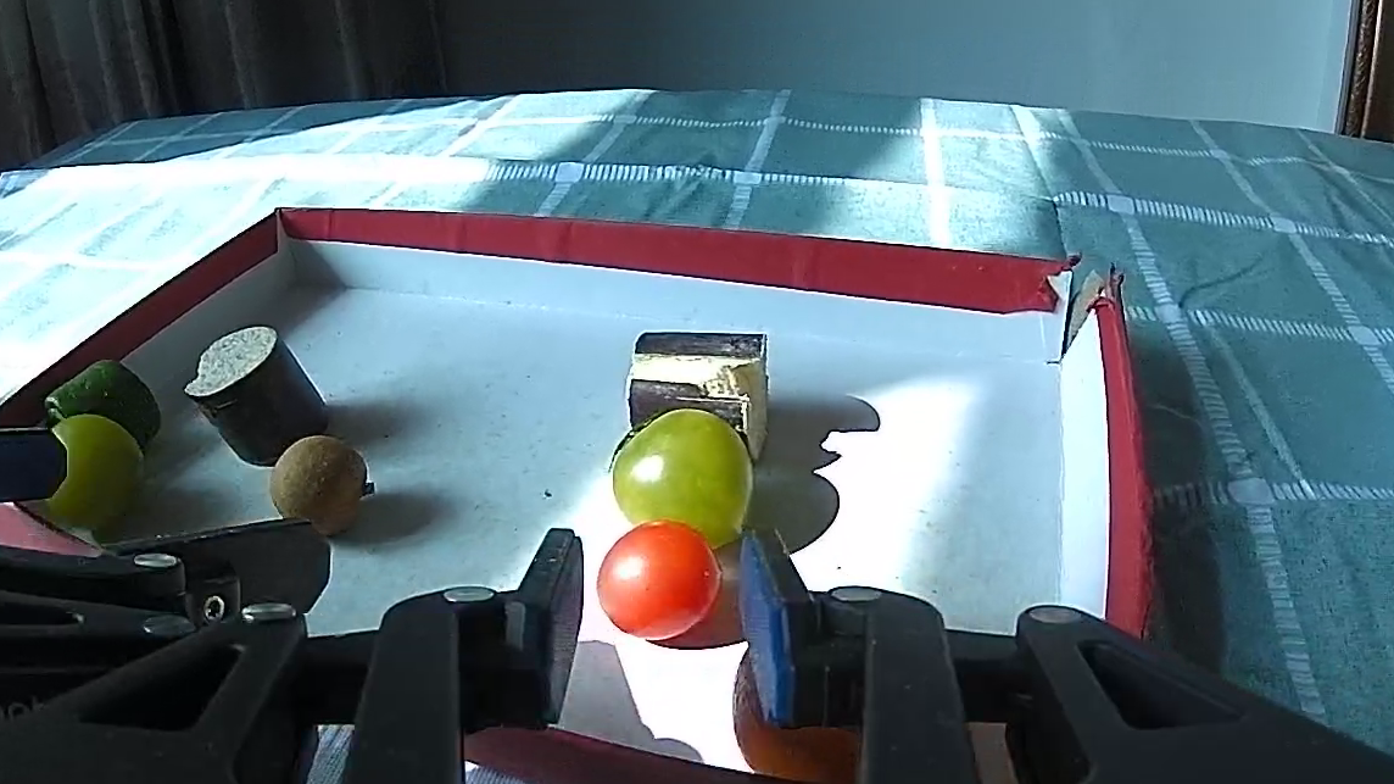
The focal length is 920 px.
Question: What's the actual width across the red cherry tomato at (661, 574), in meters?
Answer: 0.027 meters

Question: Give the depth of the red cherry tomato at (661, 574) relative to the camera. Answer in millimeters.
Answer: 191 millimeters

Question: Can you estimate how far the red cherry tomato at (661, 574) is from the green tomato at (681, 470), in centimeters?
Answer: 2.8 centimeters

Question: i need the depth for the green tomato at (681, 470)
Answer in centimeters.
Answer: 20.9 centimeters

